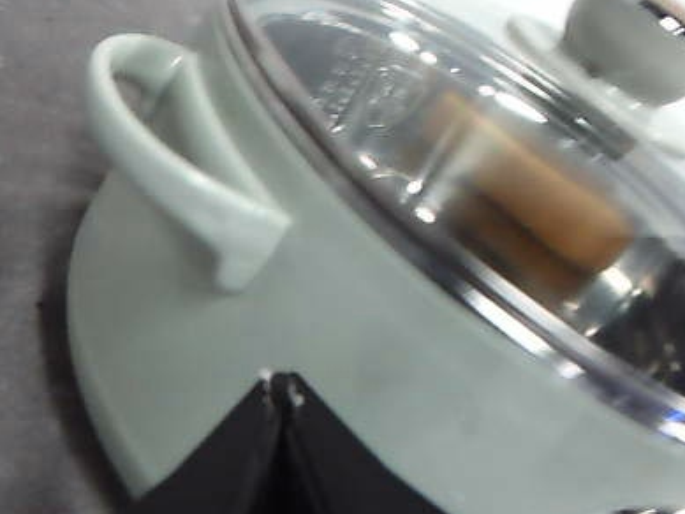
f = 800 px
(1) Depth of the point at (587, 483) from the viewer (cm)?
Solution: It's about 18.1 cm away.
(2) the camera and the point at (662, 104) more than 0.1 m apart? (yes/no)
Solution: yes
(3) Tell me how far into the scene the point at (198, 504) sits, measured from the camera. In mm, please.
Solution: Estimated at 88 mm.
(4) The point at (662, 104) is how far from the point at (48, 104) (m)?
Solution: Roughly 0.281 m.
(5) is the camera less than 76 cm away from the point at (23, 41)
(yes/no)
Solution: yes
